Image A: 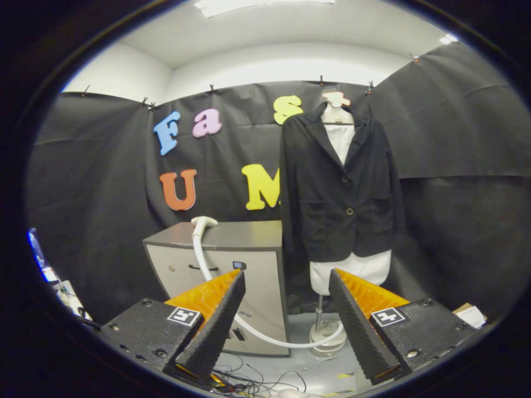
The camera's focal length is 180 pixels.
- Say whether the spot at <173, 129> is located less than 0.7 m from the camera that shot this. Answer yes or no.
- no
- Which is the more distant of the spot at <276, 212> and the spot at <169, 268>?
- the spot at <276, 212>
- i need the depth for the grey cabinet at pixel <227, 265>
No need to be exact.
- approx. 0.51 m
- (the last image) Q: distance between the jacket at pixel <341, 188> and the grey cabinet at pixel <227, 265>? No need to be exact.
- approx. 0.47 m
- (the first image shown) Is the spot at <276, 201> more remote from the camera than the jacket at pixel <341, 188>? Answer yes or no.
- yes
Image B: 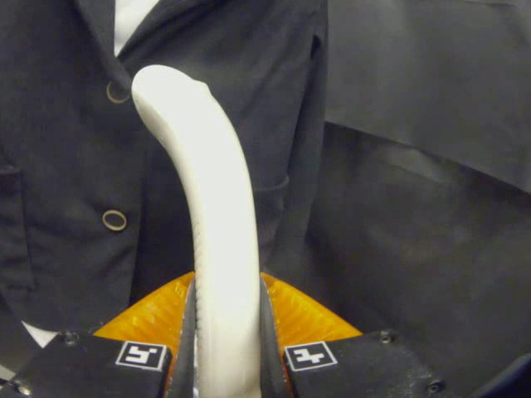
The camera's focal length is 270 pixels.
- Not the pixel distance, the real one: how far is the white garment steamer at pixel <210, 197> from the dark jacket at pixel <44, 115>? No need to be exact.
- approx. 0.15 m
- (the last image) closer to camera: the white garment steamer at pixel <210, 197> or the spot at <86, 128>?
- the white garment steamer at pixel <210, 197>
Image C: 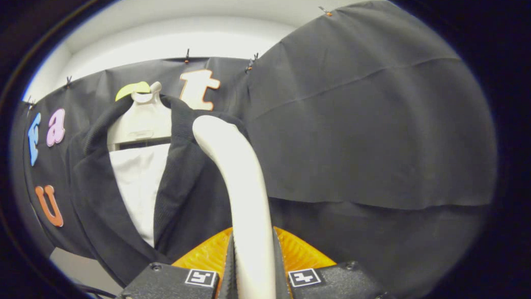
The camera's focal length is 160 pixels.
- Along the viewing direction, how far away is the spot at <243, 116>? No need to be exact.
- approx. 0.86 m
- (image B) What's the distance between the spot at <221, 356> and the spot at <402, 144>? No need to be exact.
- approx. 0.46 m
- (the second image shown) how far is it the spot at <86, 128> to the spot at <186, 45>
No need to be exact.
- approx. 0.11 m
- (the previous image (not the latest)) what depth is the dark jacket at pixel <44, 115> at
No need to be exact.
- approx. 0.14 m
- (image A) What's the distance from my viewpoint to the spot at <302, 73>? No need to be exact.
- approx. 0.95 m
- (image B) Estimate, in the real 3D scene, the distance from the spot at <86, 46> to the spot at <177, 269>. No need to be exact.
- approx. 0.24 m
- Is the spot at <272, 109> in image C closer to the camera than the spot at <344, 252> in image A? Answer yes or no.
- no
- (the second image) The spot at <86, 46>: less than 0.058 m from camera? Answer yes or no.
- no
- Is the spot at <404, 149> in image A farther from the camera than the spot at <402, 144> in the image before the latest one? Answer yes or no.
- yes
